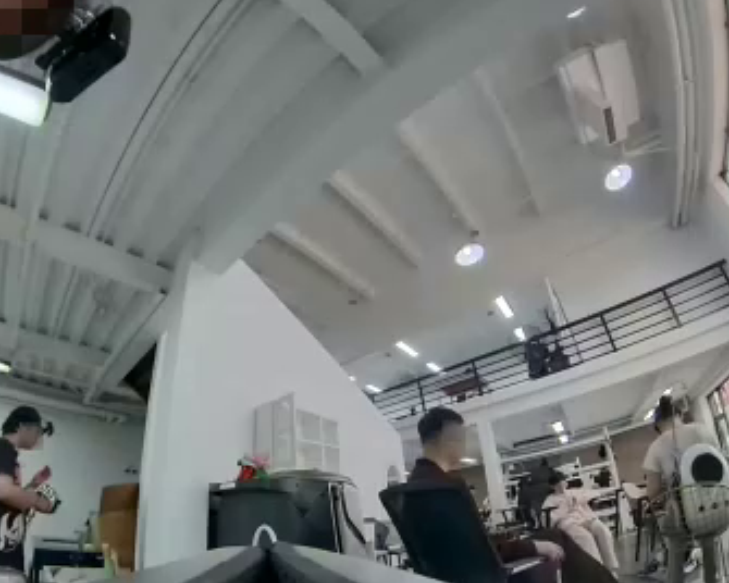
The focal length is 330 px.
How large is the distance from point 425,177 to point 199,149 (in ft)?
17.017

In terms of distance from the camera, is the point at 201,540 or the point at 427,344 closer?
the point at 201,540

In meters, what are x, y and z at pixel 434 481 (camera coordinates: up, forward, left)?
(-0.647, 1.061, -0.277)

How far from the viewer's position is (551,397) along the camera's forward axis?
587.5cm

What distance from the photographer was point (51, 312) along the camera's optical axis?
2.226 m

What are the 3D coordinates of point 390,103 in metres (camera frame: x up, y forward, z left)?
(0.821, 1.460, -0.141)

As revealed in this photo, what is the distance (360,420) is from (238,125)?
370.5 cm

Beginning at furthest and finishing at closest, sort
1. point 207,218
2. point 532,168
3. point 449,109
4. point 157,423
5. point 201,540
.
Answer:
1. point 532,168
2. point 449,109
3. point 207,218
4. point 157,423
5. point 201,540

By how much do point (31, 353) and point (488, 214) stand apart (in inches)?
309.46

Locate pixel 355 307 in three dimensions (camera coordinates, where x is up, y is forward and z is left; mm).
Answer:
(-395, 8390, 204)

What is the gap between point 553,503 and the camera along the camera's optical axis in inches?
102.71

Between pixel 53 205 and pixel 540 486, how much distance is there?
4980 mm

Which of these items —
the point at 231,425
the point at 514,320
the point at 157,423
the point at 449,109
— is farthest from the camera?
the point at 514,320

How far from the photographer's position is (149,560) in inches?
37.96

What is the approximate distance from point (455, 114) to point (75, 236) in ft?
17.957

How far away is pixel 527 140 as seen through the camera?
5708 millimetres

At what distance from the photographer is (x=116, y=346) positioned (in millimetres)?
2601

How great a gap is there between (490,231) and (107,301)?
23.362 ft

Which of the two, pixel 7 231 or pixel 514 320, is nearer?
pixel 7 231

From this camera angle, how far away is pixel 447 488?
3.318 ft

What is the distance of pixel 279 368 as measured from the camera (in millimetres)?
3370

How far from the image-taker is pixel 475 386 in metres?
6.684

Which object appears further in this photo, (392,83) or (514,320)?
(514,320)
